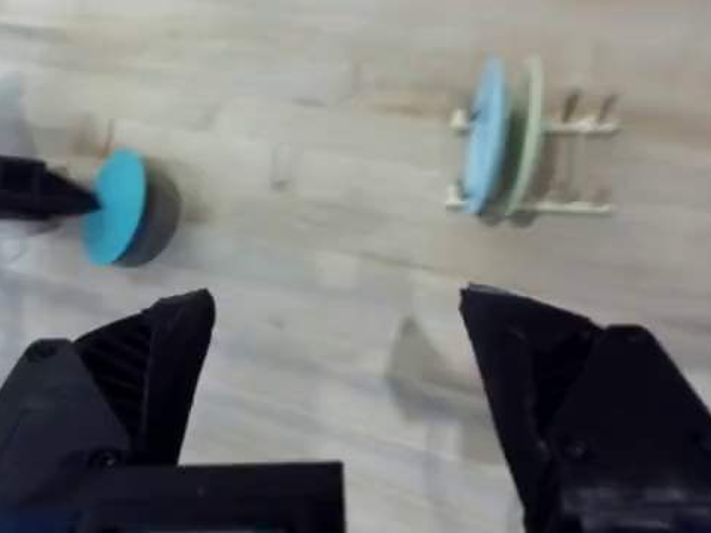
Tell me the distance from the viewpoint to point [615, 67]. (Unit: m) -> Around 0.455 m
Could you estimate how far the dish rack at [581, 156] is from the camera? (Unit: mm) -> Around 449 mm
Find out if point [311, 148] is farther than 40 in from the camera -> No
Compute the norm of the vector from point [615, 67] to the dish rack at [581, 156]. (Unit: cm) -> Around 8.2 cm
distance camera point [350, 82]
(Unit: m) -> Around 0.505 m
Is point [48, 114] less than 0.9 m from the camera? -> Yes
